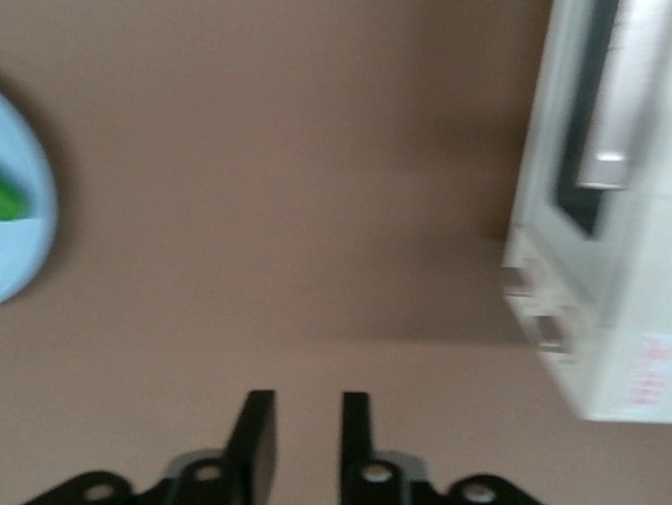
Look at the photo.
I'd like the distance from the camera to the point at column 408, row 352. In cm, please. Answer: 58.6 centimetres.
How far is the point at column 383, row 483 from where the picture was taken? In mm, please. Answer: 107 millimetres.
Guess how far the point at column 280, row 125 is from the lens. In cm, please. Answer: 48.7 centimetres.
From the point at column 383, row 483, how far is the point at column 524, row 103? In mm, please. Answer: 441 millimetres.
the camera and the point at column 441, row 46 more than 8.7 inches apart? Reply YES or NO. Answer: YES.
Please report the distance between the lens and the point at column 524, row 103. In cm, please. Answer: 48.9 centimetres.
